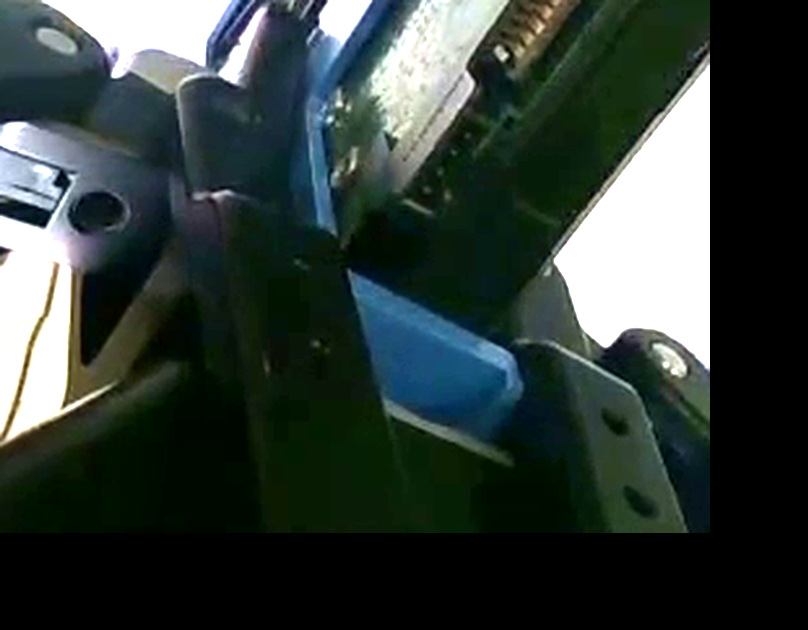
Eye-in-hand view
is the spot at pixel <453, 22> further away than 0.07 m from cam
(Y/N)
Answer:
Y.
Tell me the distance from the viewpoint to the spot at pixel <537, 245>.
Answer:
Looks like 0.12 m.
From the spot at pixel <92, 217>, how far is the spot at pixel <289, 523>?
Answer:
Around 0.05 m, point to point.
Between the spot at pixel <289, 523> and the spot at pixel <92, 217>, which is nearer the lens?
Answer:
The spot at pixel <289, 523> sits closer.
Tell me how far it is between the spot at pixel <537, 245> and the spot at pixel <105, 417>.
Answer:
Just about 0.06 m.
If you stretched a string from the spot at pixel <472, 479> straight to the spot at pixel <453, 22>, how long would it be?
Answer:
Roughly 0.05 m.
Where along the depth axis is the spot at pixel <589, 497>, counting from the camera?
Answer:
Its depth is about 0.09 m.
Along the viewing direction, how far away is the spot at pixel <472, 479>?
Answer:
Roughly 0.10 m.
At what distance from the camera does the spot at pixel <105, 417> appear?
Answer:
The spot at pixel <105, 417> sits about 0.08 m away.
